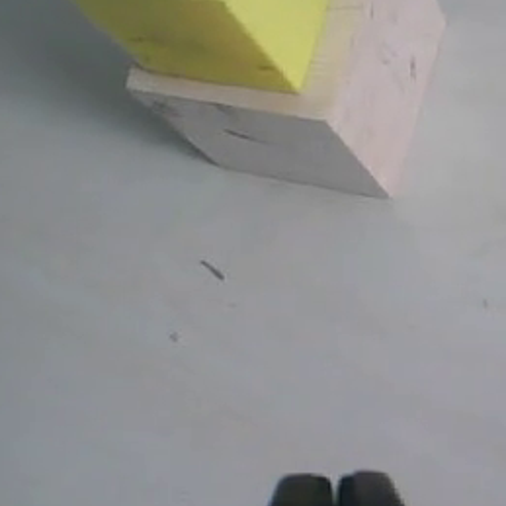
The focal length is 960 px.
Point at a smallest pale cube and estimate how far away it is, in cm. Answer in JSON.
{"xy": [340, 135], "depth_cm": 32.2}
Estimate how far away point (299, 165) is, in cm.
36.8
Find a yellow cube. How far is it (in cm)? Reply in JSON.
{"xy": [245, 28], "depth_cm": 27.6}
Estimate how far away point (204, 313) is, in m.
0.398
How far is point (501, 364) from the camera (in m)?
0.349
